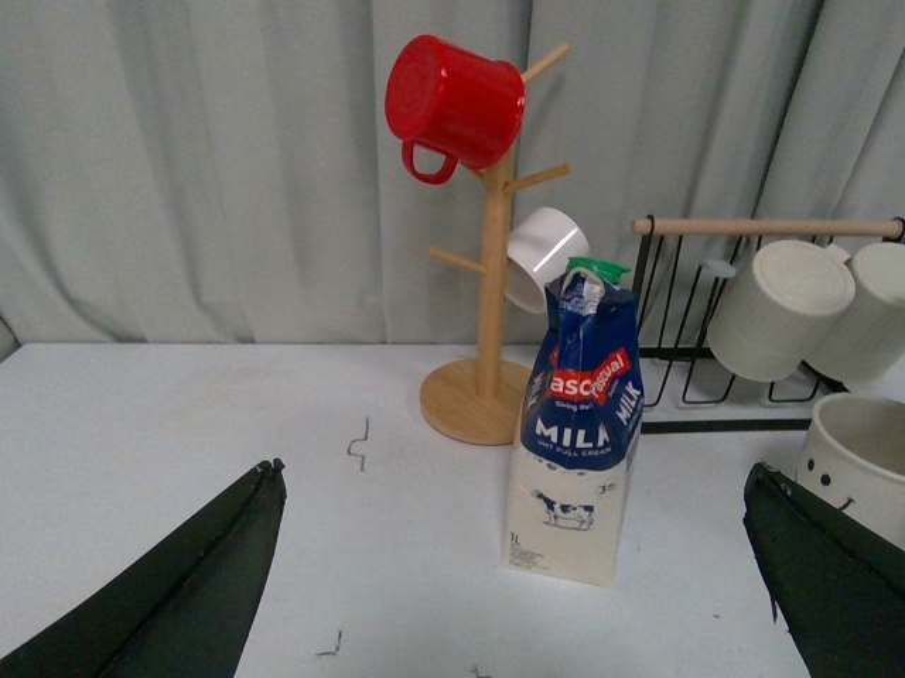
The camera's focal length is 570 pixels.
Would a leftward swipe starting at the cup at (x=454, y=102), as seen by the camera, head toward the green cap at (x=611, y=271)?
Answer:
No.
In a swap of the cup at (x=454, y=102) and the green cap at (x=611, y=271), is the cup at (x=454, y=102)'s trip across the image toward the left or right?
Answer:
Right.
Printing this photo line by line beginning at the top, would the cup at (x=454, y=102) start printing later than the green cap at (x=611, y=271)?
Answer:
No.
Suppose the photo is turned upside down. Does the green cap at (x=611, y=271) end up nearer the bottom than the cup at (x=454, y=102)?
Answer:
No.
